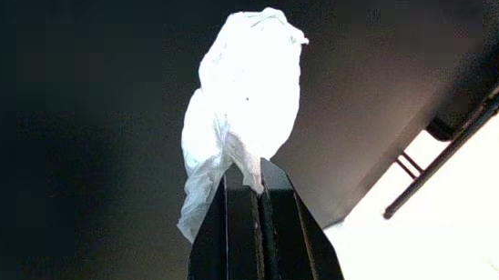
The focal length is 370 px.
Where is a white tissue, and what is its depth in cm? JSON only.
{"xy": [241, 112], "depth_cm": 11.1}
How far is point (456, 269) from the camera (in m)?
1.025
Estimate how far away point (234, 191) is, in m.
0.086
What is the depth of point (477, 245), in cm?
110.9
